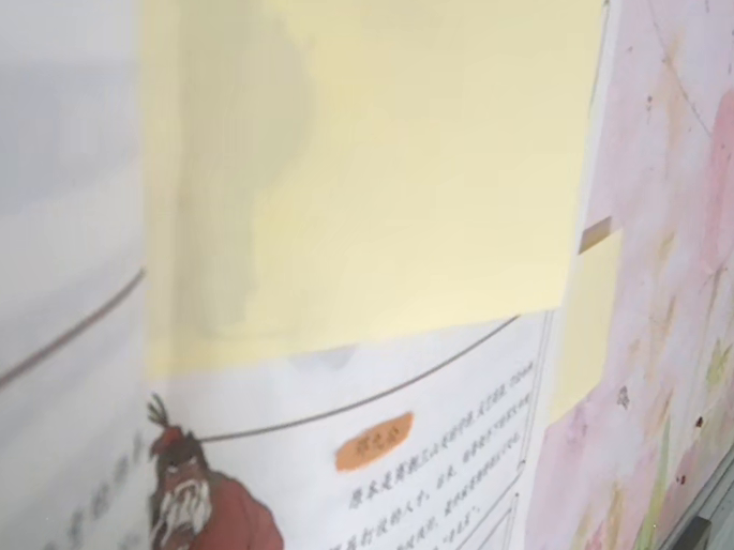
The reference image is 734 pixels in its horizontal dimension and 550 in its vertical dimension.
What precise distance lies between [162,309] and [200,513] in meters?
0.033

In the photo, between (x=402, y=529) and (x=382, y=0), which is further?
(x=402, y=529)

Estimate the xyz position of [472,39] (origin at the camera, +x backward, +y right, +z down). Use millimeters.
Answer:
(-132, 17, -38)

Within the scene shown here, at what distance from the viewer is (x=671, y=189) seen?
26.9 cm

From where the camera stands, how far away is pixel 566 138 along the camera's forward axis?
0.590ft

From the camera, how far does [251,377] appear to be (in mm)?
109

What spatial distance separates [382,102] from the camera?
11.6 cm

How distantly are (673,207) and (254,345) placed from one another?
0.705 feet

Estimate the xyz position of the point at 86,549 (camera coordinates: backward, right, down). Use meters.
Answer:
(-0.087, -0.037, 0.033)

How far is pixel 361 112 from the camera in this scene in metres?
0.113

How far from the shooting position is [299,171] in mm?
106

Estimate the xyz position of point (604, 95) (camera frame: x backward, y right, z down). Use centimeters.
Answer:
(-19.7, 5.9, -4.2)

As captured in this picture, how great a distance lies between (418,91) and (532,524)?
154mm

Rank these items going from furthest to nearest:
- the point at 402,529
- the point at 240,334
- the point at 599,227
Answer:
the point at 599,227 → the point at 402,529 → the point at 240,334

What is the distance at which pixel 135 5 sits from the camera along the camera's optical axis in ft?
0.259

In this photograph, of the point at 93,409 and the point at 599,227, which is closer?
the point at 93,409

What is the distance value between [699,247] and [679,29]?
11.4 cm

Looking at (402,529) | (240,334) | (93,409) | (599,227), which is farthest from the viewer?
(599,227)

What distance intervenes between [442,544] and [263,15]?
12.5 centimetres

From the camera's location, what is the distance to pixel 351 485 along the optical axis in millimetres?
136

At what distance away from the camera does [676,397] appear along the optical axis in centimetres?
36.0

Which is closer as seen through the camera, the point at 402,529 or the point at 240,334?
the point at 240,334

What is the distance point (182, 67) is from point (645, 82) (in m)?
0.172
